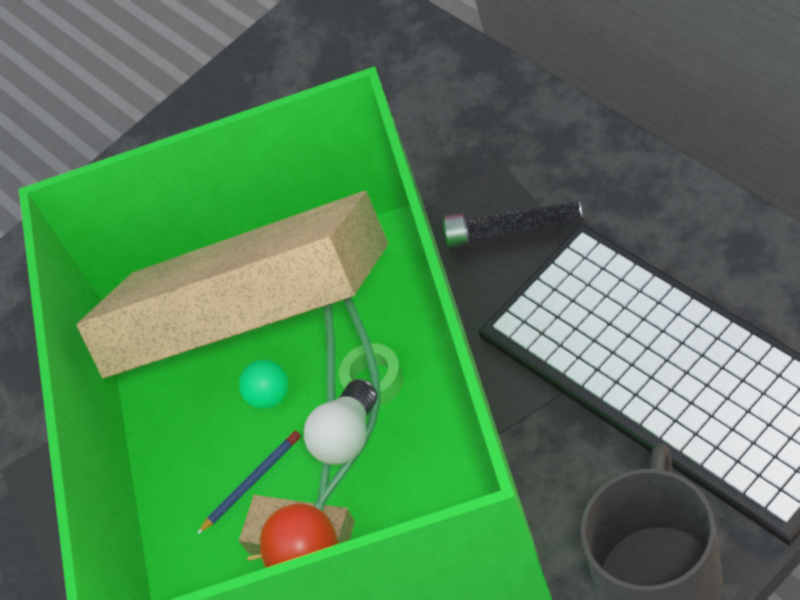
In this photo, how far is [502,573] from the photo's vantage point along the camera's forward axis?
1.075m

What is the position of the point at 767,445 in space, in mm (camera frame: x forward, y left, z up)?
(1139, -268, -106)

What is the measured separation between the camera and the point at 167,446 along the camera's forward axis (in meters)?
1.277

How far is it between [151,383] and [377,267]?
0.705 ft

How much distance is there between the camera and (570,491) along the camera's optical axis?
3.855 ft

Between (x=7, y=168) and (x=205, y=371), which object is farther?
(x=7, y=168)

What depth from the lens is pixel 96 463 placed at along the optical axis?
1.176m

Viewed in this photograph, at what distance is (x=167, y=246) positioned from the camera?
4.361ft

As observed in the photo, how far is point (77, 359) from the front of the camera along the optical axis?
4.006ft

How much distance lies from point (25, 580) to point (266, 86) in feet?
1.705

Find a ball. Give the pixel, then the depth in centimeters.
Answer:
[263, 384], 124.5 centimeters

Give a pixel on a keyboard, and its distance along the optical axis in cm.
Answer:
(664, 372), 119.2 cm

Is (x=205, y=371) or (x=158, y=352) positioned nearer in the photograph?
(x=158, y=352)

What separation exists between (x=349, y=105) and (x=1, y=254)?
1.302ft

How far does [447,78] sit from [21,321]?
17.49 inches

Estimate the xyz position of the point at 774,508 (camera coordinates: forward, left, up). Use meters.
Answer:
(1.111, -0.267, -0.149)

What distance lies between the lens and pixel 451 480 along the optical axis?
1.200m

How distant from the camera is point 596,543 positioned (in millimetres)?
1099

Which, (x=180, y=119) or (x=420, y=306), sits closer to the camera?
(x=420, y=306)
